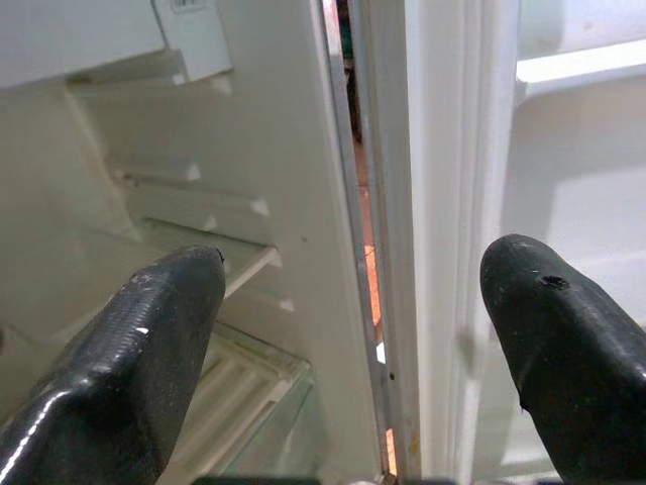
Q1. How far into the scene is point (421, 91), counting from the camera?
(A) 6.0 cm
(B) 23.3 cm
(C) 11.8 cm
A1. B

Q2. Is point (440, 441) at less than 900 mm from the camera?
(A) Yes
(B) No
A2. A

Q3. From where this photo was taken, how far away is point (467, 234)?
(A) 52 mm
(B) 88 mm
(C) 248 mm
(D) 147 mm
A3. C

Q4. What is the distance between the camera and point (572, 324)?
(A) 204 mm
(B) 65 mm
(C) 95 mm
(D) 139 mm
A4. B

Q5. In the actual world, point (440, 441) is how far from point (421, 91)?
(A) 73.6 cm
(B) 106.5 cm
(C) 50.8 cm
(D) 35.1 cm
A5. D

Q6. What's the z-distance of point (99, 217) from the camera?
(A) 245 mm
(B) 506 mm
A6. B

